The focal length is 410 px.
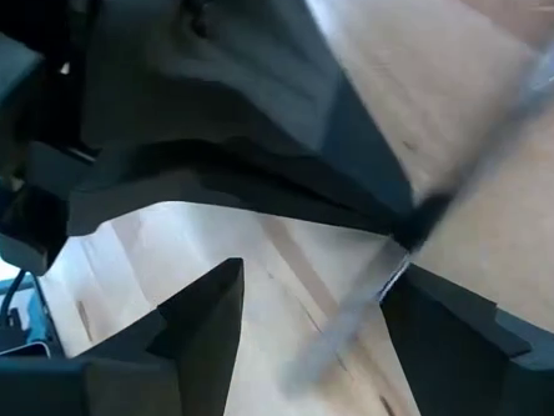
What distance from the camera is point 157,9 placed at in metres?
0.07

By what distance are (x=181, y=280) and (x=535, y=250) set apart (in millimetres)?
127

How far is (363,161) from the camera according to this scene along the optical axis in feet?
0.30

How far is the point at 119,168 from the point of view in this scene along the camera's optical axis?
9.1cm

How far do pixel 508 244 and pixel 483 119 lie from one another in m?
0.03

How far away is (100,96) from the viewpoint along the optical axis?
0.245 feet

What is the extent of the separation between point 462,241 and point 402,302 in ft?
0.06

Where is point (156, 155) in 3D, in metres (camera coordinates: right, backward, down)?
(-0.028, -0.093, -0.012)

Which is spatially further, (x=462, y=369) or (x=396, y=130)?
(x=396, y=130)

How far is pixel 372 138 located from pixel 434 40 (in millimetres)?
24

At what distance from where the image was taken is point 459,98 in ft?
0.28

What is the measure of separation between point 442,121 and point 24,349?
1.017 feet

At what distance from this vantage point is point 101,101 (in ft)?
0.25

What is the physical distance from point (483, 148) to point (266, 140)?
45 mm

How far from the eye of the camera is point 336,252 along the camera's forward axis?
0.11 m

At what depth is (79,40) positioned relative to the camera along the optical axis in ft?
0.24

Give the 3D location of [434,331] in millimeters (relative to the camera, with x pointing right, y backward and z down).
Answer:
(31, -78, 24)

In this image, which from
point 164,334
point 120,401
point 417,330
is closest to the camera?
point 120,401

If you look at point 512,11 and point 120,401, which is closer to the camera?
point 120,401

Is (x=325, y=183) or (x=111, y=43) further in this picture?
(x=325, y=183)

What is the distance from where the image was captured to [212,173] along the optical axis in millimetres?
97

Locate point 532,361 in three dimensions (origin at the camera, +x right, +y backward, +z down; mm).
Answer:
(36, -56, 22)

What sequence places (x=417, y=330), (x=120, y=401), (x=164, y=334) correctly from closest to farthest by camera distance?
(x=120, y=401)
(x=164, y=334)
(x=417, y=330)
